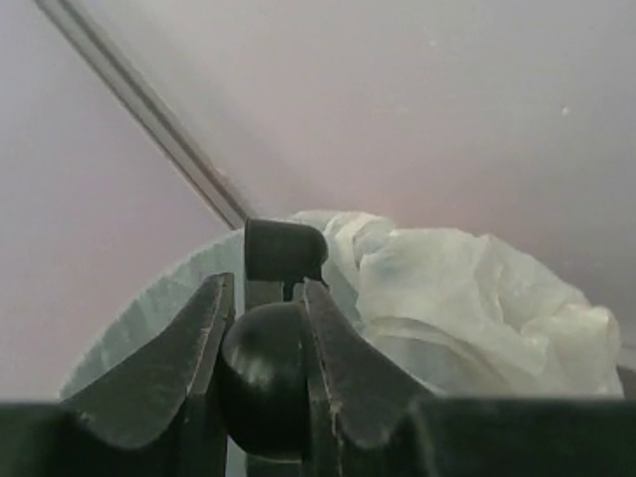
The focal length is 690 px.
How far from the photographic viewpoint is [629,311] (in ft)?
1.72

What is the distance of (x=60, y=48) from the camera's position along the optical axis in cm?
69.0

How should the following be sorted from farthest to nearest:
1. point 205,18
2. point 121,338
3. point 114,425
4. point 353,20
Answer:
point 205,18
point 353,20
point 121,338
point 114,425

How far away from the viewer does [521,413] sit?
0.04m

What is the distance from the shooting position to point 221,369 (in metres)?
0.10

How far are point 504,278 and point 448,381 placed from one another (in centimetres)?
5.3

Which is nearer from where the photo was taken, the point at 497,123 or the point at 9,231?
the point at 497,123

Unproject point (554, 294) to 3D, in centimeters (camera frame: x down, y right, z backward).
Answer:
(2.3, 9.9, -29.6)

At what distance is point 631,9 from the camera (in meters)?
0.33

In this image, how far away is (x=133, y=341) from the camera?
1.374 feet

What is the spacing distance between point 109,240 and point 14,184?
4.74 inches

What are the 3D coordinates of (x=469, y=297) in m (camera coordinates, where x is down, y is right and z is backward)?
(0.023, 0.060, -0.279)

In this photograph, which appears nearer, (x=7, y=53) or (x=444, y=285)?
(x=444, y=285)

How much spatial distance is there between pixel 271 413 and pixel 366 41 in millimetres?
391

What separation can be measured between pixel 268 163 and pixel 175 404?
0.64 m

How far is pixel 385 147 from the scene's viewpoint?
55.1 centimetres

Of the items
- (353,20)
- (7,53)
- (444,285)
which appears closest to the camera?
(444,285)

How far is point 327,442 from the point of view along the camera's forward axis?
61 mm

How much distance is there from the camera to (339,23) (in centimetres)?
46.2

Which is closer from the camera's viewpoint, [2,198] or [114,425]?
[114,425]

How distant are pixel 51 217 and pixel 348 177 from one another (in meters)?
0.32

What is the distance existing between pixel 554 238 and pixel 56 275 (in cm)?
50.2

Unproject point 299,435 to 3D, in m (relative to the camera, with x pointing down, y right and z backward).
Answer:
(0.030, -0.003, -0.106)
